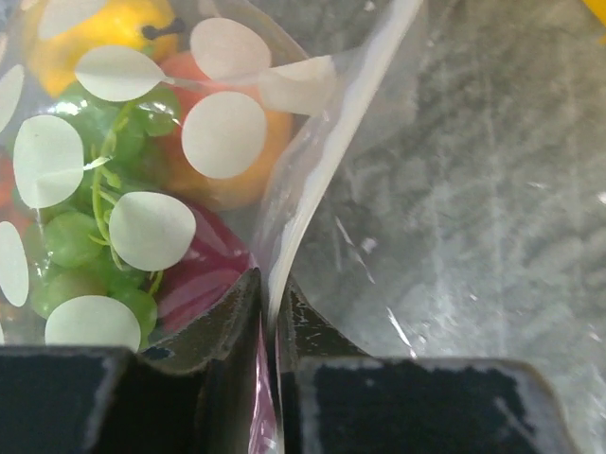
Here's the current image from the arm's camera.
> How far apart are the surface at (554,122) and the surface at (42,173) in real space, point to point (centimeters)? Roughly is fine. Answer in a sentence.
The distance from the surface at (554,122) to the surface at (42,173) is 22 centimeters.
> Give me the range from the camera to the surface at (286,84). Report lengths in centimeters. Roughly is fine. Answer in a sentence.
The surface at (286,84) appears at a camera distance of 15 centimeters.
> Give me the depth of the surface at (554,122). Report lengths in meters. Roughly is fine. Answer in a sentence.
The camera sees the surface at (554,122) at a depth of 0.19 meters.
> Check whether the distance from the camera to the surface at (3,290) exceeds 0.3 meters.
no
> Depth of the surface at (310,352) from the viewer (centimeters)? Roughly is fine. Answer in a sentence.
From where the picture was taken, the surface at (310,352) is about 8 centimeters away.
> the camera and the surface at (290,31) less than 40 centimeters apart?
yes
